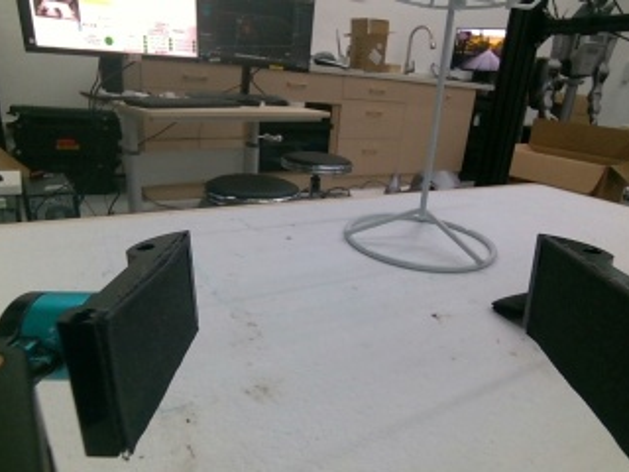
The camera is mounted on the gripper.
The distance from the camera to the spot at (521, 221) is 0.587 metres.
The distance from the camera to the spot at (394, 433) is 0.182 metres.
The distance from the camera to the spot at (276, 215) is 0.504 metres.
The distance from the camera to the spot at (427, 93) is 2.650 metres.
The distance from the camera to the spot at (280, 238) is 0.424 metres.
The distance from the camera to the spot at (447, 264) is 0.399 metres.
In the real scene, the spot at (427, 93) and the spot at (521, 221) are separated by 2.277 metres, point to point.
